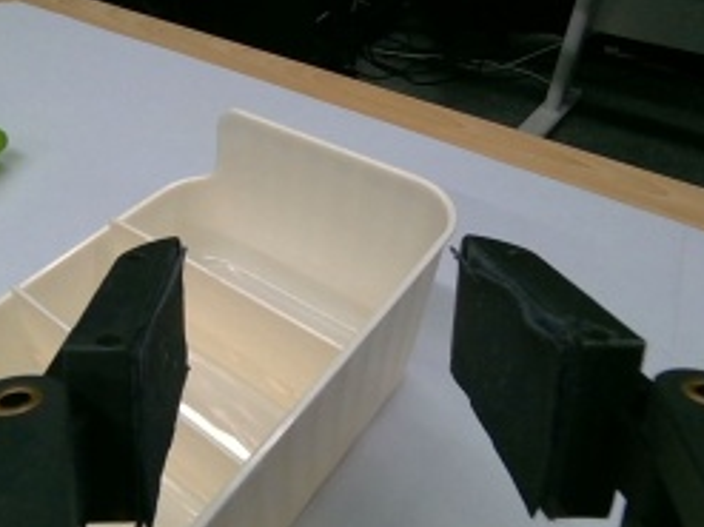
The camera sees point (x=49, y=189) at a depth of 36.5 cm.
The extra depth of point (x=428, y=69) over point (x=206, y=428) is 168.9 cm.
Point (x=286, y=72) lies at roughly 51.8 cm from the camera.
